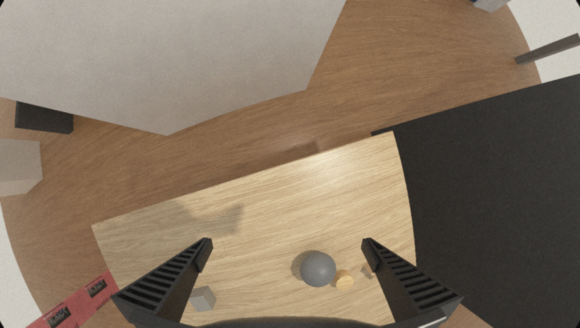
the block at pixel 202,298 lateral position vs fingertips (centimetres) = 16.5 left
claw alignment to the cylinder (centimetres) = 10.8 right and 22.9 down
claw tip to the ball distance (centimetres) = 23.6
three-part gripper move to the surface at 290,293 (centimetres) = 0.5 right, 27.5 down and 19.1 forward
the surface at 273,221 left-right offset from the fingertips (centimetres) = 2.4 left
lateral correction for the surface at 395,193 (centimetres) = 22.0 right
